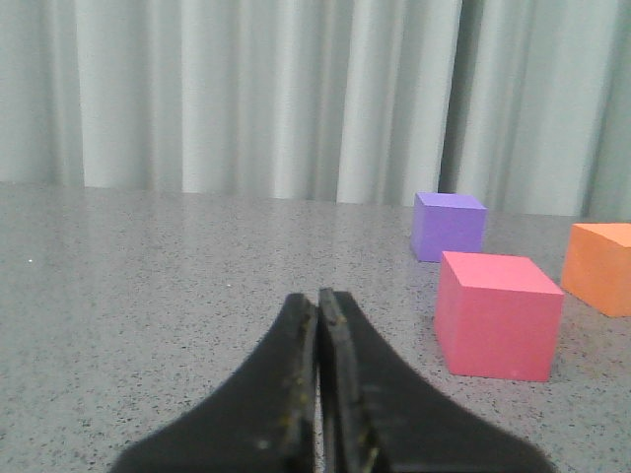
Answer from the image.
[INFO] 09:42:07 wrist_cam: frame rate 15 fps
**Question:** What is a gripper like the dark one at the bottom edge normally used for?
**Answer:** It is normally used for grasping and moving objects.

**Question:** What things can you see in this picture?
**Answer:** There are three coloured blocks on a speckled grey surface, a pale pleated curtain behind it, and a dark gripper at the bottom.

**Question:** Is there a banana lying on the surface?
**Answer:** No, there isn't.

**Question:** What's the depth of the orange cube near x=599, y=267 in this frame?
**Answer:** 40.3 cm

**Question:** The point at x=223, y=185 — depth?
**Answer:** 73.8 cm

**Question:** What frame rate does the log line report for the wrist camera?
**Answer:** The log line reports a frame rate of 15 fps.

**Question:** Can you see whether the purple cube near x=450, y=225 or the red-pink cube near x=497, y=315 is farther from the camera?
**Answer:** The purple cube

